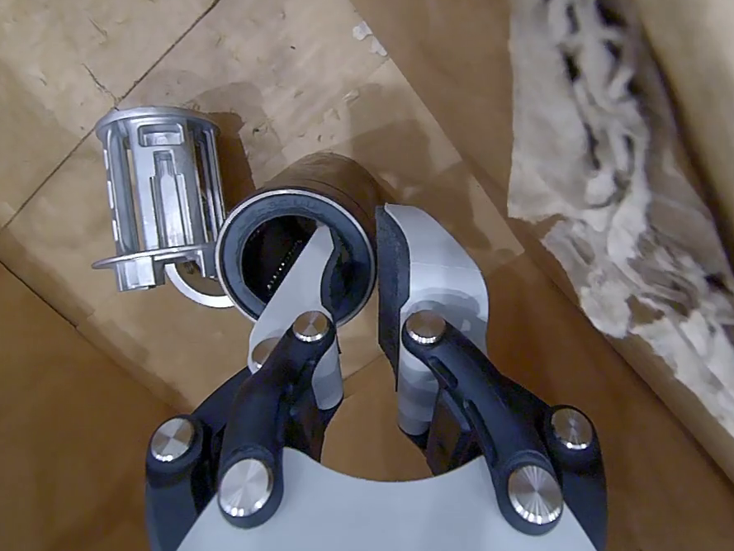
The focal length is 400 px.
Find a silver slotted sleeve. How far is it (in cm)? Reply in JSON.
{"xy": [158, 197], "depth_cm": 14.5}
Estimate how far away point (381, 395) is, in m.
0.20
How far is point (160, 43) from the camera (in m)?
0.17
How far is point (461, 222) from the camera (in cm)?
20.1
